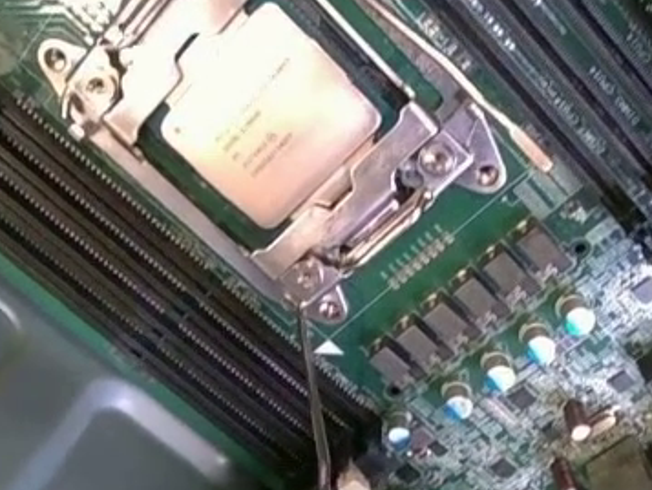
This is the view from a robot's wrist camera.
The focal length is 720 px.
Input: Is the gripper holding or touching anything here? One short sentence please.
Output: I can't see the gripper holding or touching anything clearly in this view.
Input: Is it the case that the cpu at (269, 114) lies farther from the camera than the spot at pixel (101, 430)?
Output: no
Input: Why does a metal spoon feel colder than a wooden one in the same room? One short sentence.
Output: Metal conducts heat away from your hand faster than wood does.
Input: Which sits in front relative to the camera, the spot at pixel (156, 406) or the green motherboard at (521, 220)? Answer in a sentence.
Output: Depth-wise, of the spot at pixel (156, 406) and the green motherboard at (521, 220), the nearer is the green motherboard at (521, 220).
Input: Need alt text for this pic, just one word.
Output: Electronics
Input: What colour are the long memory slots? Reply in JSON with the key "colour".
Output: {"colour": "black"}
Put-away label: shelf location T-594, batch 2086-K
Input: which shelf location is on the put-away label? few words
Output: Shelf location T-594
